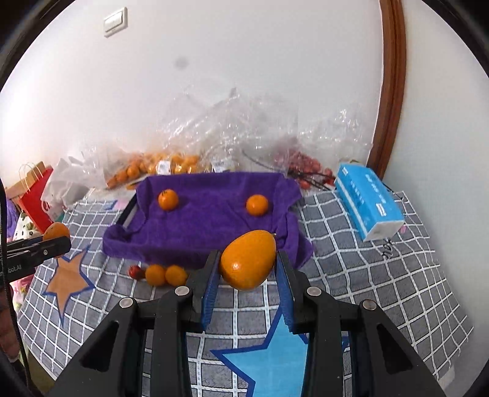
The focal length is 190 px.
The span of the smooth oval orange fruit at pixel (248, 259) from edge to edge is 2.9cm.
The distance separating the grey checked cloth at pixel (340, 255) and the purple towel at pixel (211, 215) is roughly 23.8cm.
Of the smooth oval orange fruit at pixel (248, 259) and the blue tissue pack, the camera is farther from the blue tissue pack.
